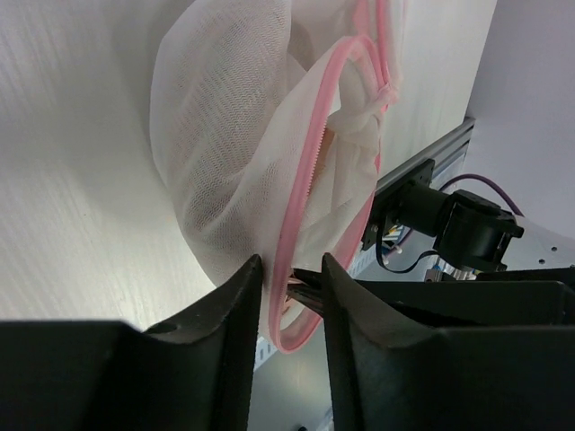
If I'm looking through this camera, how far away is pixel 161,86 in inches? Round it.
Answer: 6 in
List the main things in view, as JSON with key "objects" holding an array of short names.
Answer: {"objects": ["white mesh bag with pink trim", "black gripper fingers", "black robot arm or gripper", "cables", "light tabletop"]}
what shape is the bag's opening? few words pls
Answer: long, narrow oval loop
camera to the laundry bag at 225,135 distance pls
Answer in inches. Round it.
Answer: 6 in
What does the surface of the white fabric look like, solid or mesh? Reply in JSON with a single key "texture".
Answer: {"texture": "mesh"}
